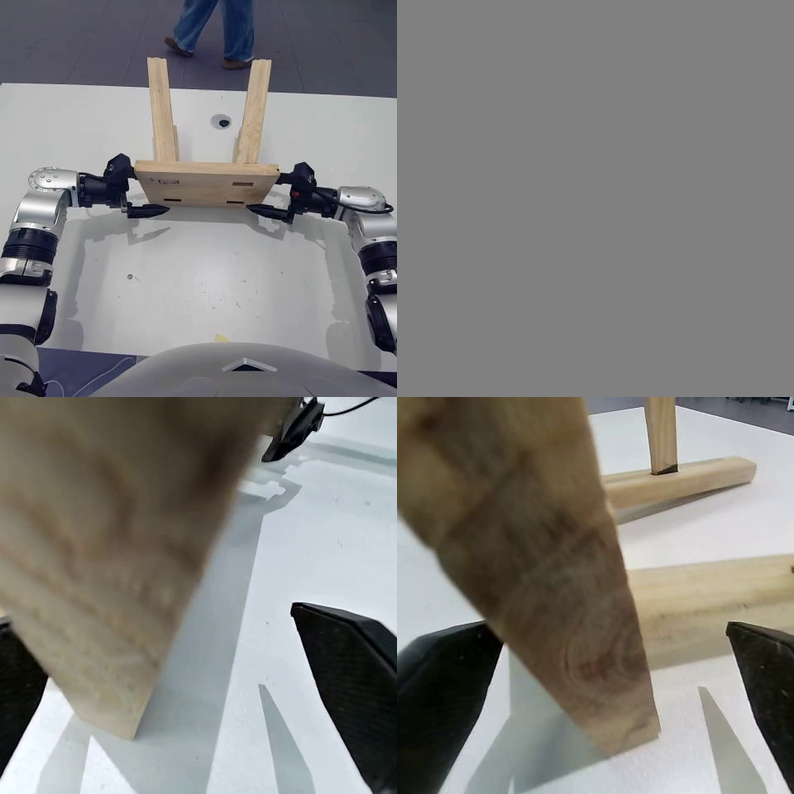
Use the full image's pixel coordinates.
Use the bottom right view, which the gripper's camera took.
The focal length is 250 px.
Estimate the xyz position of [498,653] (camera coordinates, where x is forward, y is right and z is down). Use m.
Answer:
(0.091, -0.034, 0.021)

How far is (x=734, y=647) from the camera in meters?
0.088

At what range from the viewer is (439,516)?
1.80 inches

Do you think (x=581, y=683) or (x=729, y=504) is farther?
(x=729, y=504)

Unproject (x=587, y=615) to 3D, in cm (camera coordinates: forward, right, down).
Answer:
(6.2, -0.2, 0.5)

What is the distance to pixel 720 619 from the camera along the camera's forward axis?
0.114 metres

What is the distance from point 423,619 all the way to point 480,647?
0.116 m

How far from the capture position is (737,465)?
0.260 m

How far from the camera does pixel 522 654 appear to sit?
64 mm

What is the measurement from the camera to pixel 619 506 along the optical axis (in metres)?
0.234

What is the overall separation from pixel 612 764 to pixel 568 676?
0.171ft

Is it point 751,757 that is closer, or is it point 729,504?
point 751,757

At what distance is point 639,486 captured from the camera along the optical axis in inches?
9.12

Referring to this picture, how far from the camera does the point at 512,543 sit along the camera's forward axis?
0.164 ft

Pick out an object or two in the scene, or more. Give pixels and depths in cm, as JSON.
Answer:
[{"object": "crossbar", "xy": [679, 480], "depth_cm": 24.3}]

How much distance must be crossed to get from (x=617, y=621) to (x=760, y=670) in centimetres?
4.8

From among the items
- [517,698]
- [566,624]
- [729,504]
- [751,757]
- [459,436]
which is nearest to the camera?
[459,436]
